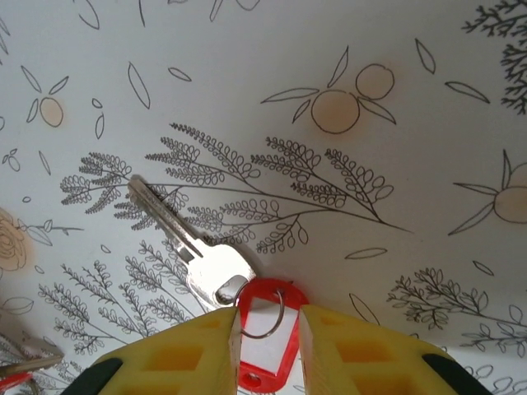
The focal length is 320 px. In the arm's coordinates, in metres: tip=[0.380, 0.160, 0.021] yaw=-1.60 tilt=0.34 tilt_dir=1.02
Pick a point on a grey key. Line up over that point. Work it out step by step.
Grey key: pixel (215, 265)
Where the gripper would land: (275, 307)
Gap right in the image ≈ -0.019 m
Gap up in the image ≈ 0.011 m
Image right, in the arm's axes = (cos(yaw), sin(yaw)) = (cos(-1.60), sin(-1.60)) = (-0.029, -1.000)
Image up, in the arm's axes = (-sin(yaw), cos(yaw)) = (1.000, -0.029)
Move = gap right * image right + gap up * image up = -0.019 * (-0.029, -1.000) + 0.011 * (1.000, -0.029) = (0.012, 0.019) m
Target = tip + move = (0.380, 0.160) + (0.012, 0.019) = (0.392, 0.179) m
Distance to move = sqrt(0.012^2 + 0.019^2) = 0.022 m
Already lined up (within 0.02 m)? 0.022 >= 0.02, so no
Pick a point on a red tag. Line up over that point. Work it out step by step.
Red tag: pixel (255, 378)
Where the gripper would land: (275, 307)
Gap right in the image ≈ -0.008 m
Gap up in the image ≈ -0.032 m
Image right, in the arm's axes = (cos(yaw), sin(yaw)) = (cos(-1.60), sin(-1.60)) = (-0.029, -1.000)
Image up, in the arm's axes = (-sin(yaw), cos(yaw)) = (1.000, -0.029)
Move = gap right * image right + gap up * image up = -0.008 * (-0.029, -1.000) + (-0.032) * (1.000, -0.029) = (-0.032, 0.009) m
Target = tip + move = (0.380, 0.160) + (-0.032, 0.009) = (0.348, 0.169) m
Distance to move = sqrt((-0.032)^2 + 0.009^2) = 0.033 m
Already lined up (within 0.02 m)? 0.033 >= 0.02, so no
